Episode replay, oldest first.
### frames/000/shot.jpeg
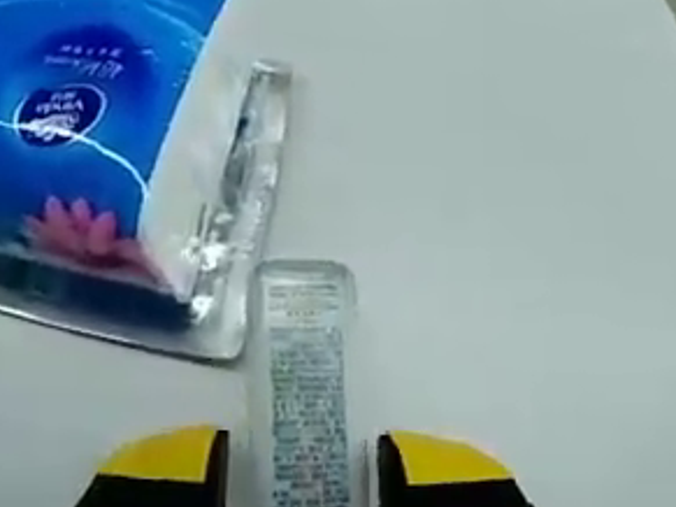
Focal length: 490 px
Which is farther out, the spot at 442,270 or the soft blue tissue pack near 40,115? The spot at 442,270
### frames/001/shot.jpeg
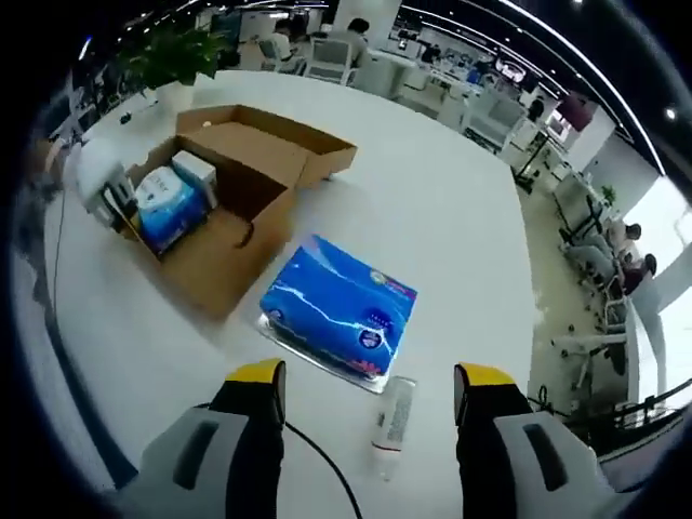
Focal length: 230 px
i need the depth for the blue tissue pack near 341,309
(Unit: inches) 7.8 inches
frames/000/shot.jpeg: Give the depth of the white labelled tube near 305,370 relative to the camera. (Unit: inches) 4.0 inches
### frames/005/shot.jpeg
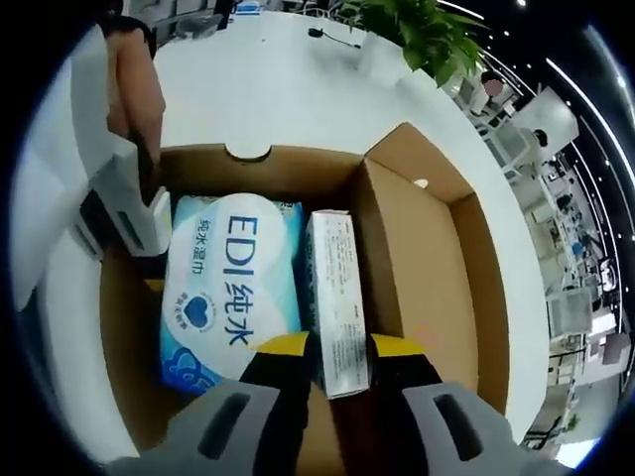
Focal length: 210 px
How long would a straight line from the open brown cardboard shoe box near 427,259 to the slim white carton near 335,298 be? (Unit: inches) 2.8 inches
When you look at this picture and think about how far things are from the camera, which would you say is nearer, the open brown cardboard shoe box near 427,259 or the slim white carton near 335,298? The slim white carton
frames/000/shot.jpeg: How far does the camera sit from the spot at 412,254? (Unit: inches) 6.4 inches
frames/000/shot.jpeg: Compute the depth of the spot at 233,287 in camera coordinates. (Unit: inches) 5.7 inches
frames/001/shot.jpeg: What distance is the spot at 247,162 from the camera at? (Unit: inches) 9.7 inches
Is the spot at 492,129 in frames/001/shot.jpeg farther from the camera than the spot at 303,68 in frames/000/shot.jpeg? Yes
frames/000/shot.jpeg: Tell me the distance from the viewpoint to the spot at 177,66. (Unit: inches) 4.1 inches
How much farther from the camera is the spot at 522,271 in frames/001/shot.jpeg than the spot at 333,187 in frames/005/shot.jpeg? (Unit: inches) 9.4 inches
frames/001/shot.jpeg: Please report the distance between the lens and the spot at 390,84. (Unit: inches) 99.6 inches
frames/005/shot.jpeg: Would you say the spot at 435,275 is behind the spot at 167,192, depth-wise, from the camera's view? Yes
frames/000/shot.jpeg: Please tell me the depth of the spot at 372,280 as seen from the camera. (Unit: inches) 6.2 inches
